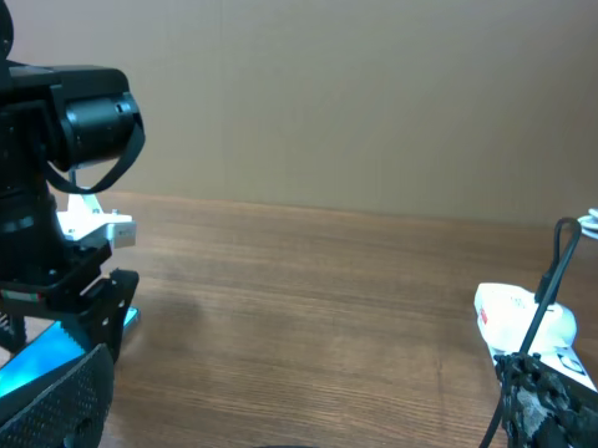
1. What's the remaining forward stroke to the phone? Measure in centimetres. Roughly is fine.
about 18 centimetres
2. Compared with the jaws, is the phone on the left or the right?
left
